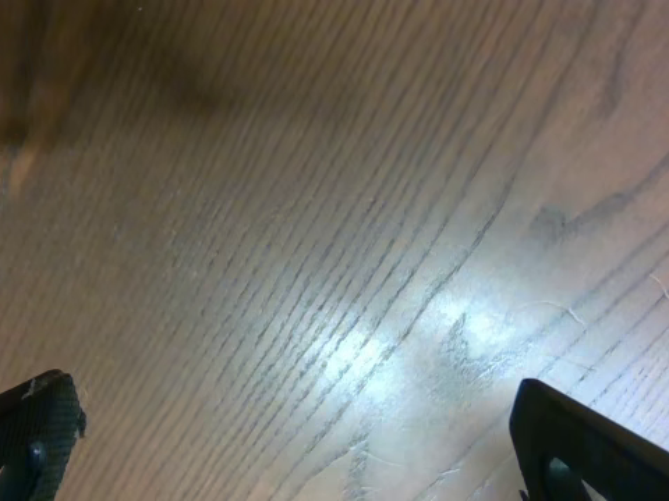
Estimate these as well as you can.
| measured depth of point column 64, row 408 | 3.4 inches. |
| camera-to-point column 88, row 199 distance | 6.2 inches. |
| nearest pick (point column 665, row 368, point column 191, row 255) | Point column 191, row 255. |
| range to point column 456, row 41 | 6.7 inches. |
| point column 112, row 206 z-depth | 6.4 inches. |
